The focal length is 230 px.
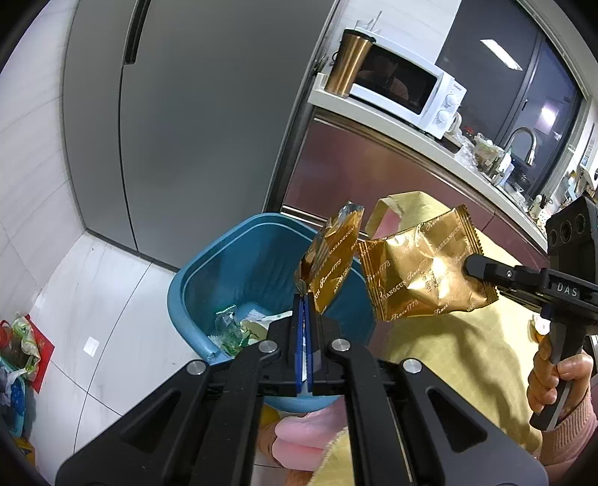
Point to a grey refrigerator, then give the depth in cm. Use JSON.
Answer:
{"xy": [187, 112], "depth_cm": 44.8}

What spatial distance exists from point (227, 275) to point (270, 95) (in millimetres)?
385

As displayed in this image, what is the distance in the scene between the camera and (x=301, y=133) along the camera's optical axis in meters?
0.576

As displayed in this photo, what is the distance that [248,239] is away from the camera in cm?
29.0

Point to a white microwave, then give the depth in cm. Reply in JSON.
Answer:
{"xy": [407, 90], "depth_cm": 59.2}

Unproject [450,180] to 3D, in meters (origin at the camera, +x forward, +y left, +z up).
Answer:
(0.588, -0.466, 0.191)

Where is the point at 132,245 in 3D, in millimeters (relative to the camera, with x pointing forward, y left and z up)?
(796, 722, -16)

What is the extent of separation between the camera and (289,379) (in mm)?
65

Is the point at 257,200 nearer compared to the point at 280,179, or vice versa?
the point at 257,200

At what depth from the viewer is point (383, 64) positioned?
55.2 centimetres

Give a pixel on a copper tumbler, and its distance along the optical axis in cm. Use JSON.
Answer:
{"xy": [350, 64], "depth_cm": 45.5}

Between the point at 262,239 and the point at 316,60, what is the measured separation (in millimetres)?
440

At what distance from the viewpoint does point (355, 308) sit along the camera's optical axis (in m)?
0.293

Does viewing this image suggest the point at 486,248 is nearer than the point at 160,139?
Yes

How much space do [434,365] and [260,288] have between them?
0.958ft

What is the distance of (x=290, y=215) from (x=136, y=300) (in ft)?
2.382

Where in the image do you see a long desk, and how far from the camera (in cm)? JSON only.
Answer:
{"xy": [430, 146], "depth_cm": 52.9}

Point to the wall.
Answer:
(28, 255)

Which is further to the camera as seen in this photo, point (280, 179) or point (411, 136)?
point (280, 179)

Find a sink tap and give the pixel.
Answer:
[531, 157]

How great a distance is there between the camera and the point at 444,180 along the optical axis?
23.25 inches

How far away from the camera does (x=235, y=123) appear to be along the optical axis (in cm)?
46.8

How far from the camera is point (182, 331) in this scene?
16.0 cm
